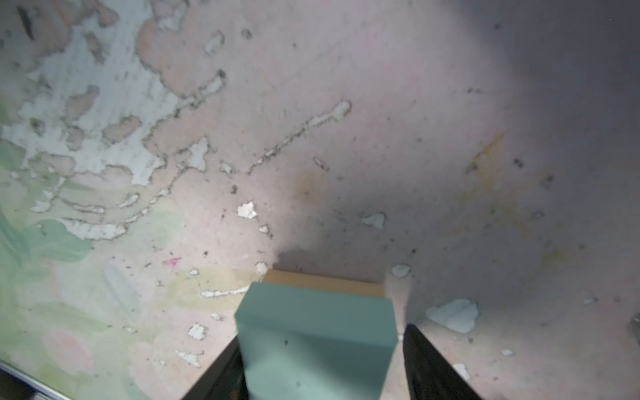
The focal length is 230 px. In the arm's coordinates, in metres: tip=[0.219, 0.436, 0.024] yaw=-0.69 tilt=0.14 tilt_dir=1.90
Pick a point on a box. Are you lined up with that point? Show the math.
Box: at (318, 312)
Spot straight below the gripper: (324, 335)
Gap right in the image ≈ -0.001 m
Gap up in the image ≈ 0.024 m
Image right, in the arm's axes = (cos(yaw), sin(yaw)) = (cos(-0.69), sin(-0.69)) = (0.771, -0.637)
Image up, in the arm's axes = (-sin(yaw), cos(yaw)) = (0.637, 0.771)
Move = gap right × image right + gap up × image up = -0.001 × (0.771, -0.637) + 0.024 × (0.637, 0.771) = (0.015, 0.019) m
New position = tip + move = (0.219, 0.436) + (0.015, 0.019) = (0.234, 0.455) m
Distance to move = √(0.015² + 0.019²) = 0.024 m
Lined up (within 0.02 m)? 0.024 ≥ 0.02, so no
